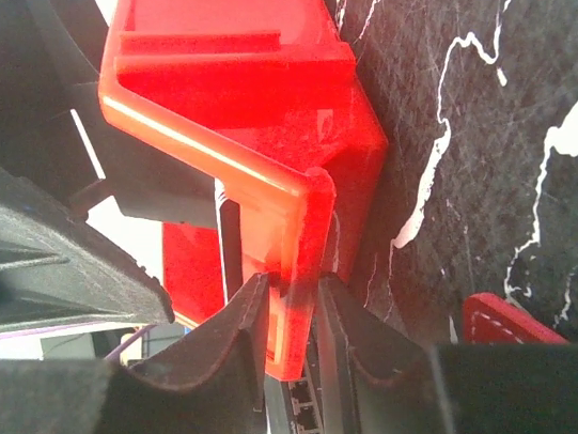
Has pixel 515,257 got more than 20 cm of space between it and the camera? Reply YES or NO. NO
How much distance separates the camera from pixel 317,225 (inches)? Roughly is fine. approximately 5 in
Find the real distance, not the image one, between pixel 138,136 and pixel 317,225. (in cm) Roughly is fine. approximately 6 cm
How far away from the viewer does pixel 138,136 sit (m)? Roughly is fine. approximately 0.13 m
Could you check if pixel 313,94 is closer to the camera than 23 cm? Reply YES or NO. YES
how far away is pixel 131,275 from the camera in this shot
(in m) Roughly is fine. approximately 0.13 m
